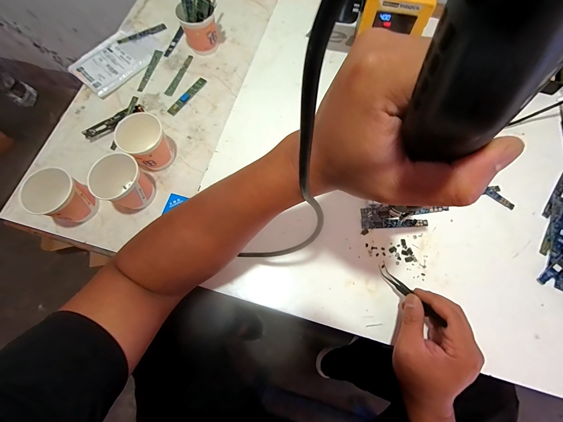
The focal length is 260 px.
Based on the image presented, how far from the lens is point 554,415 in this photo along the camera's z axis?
2.797 ft

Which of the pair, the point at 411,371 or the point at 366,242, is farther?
the point at 366,242

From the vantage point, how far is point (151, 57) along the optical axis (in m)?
0.52

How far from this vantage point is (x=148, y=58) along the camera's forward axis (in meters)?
0.52

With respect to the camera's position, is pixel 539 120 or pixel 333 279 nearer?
pixel 333 279

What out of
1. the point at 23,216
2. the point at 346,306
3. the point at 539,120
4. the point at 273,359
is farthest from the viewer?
the point at 273,359

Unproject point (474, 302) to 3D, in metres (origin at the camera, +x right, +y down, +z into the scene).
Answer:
(0.269, 0.127, 0.367)

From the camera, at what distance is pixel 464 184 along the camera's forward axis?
12.0 cm

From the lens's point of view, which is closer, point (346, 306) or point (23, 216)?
point (346, 306)

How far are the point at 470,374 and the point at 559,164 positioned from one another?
39.0cm

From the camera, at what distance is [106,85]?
49.4cm

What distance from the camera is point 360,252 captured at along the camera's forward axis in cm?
38.8

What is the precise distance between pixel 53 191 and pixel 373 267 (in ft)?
1.49

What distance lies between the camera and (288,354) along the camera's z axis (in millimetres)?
936

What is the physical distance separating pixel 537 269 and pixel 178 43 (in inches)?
28.99

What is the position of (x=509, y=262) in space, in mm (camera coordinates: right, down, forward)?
(331, 76, 383)

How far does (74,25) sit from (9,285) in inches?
48.16

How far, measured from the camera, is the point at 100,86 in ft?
1.61

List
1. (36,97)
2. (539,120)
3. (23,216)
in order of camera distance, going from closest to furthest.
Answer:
(23,216) → (539,120) → (36,97)

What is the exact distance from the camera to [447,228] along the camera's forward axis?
0.40 metres

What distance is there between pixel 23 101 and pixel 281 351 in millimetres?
1666

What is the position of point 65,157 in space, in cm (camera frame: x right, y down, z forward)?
(-38.1, -9.4, 46.4)

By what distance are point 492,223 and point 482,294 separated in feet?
0.36
